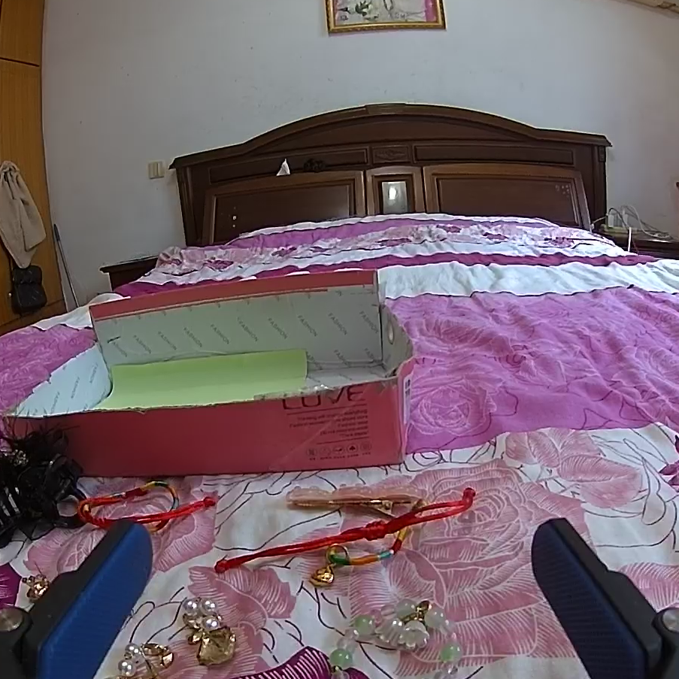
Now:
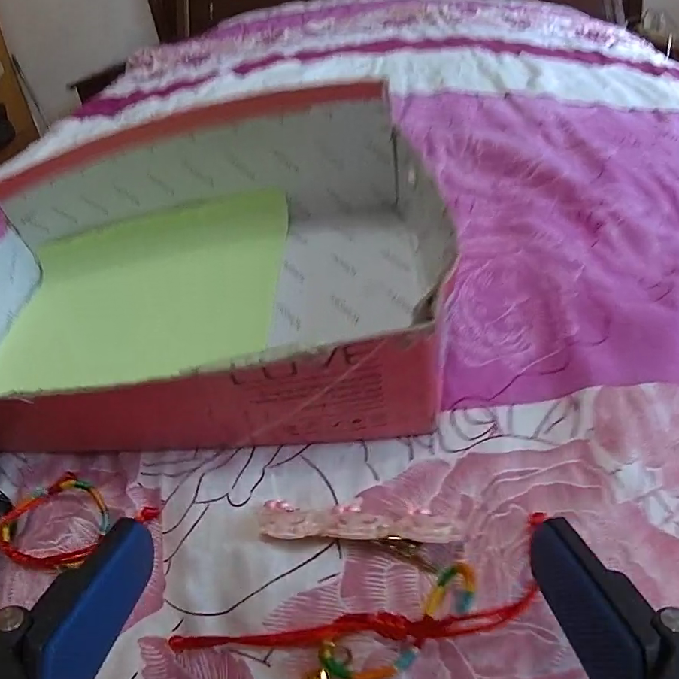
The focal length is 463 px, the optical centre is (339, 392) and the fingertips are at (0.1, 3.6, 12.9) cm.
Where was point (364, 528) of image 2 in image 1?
[356, 500]
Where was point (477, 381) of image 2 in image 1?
[429, 440]
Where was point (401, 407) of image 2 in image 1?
[380, 438]
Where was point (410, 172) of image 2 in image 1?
[390, 332]
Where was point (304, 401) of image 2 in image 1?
[322, 427]
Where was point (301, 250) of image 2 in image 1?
[315, 382]
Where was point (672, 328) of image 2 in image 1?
[564, 402]
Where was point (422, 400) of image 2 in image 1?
[392, 433]
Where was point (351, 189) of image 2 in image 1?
[351, 351]
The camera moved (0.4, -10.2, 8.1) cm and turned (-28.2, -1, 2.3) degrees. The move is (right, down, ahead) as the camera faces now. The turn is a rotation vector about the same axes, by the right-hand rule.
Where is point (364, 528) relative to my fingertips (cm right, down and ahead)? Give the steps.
In image 1: (356, 500)
Lens distortion: small
Without the rotation = (356, 500) rotated by (28.2, 1, -2.3) degrees = (364, 266)
Disparity in y = 266 − 528 = -262 px
Pixels from centre = 266 − 392 = -126 px
Depth = (focal length × move down − pixels from centre × move ahead) ÷ disparity = (463 × (-10.2) − (-126) × 8.1) ÷ (-262) = (-4722.6 − (-1020.6)) ÷ (-262) = -3702 ÷ (-262) = 14.1 cm
Right of the camera ≈ 0.8 cm
Down from the camera ≈ 4.3 cm
From the fingertips = (right, down, depth) − fingertips = (0.8, 4.3, 14.1) − (0.1, 3.6, 12.9) = (0.7, 0.7, 1.2) cm
Between the fingers? maybe
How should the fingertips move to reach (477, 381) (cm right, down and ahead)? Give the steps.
In image 1: (429, 440)
Lens distortion: small
Without the rotation = (429, 440) rotated by (28.2, 1, -2.3) degrees = (442, 198)
Disparity in y = 198 − 381 = -183 px
Pixels from centre = 198 − 392 = -194 px
Depth = (focal length × move down − pixels from centre × move ahead) ÷ disparity = (463 × (-10.2) − (-194) × 8.1) ÷ (-183) = (-4722.6 − (-1571.4)) ÷ (-183) = -3151.2 ÷ (-183) = 17.2 cm
Right of the camera ≈ 5.3 cm
Down from the camera ≈ -0.4 cm
From the fingertips = (right, down, depth) − fingertips = (5.3, -0.4, 17.2) − (0.1, 3.6, 12.9) = (5.2, -4.0, 4.3) cm
Between the fingers? no
